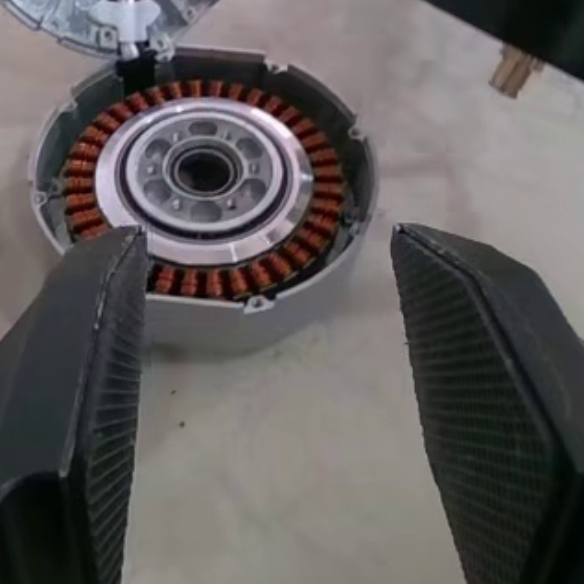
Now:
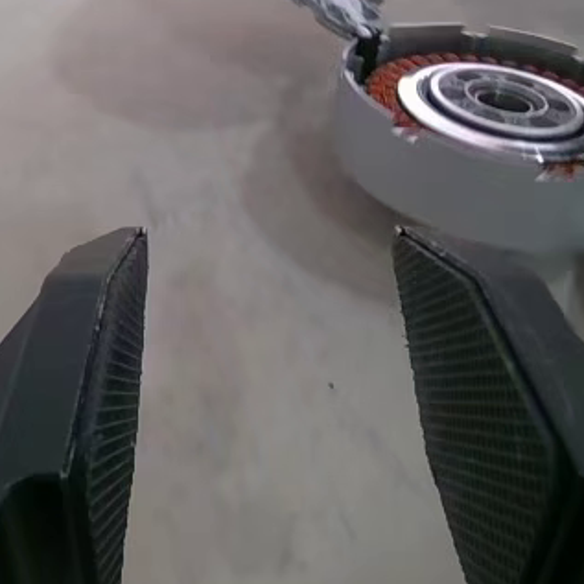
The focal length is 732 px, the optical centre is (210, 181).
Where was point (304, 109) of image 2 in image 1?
hidden
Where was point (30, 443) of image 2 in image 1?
on the gripper
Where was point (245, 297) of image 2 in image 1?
hidden
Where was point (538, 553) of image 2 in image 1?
on the gripper
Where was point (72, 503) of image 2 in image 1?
on the gripper
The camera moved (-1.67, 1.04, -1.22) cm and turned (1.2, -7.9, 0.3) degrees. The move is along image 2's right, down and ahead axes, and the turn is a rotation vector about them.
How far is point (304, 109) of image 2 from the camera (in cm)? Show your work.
In image 1: hidden, so can't triangulate
Estimated depth ≈ 25.1 cm
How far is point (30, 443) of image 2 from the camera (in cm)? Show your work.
In image 1: it moves with the camera, so can't triangulate
Estimated depth ≈ 6.2 cm
